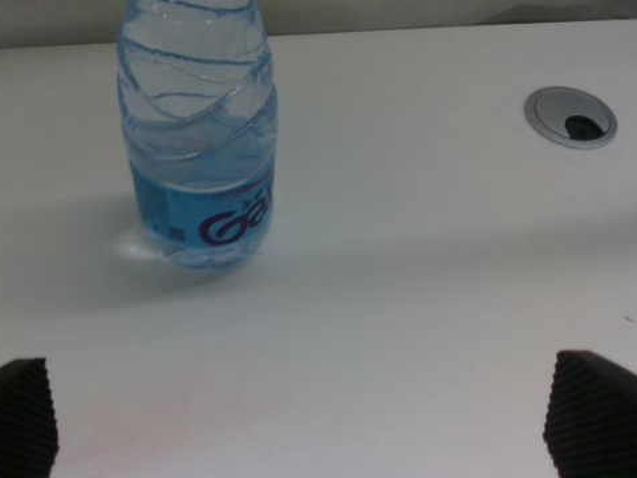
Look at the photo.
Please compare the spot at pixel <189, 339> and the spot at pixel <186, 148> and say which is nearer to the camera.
spot at pixel <186, 148>

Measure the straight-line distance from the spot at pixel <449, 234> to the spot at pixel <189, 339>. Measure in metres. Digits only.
0.146

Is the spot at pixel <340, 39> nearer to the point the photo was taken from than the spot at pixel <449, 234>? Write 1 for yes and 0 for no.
0

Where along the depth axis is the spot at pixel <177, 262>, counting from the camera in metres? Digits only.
0.292

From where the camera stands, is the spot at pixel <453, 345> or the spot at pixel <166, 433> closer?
spot at pixel <166, 433>

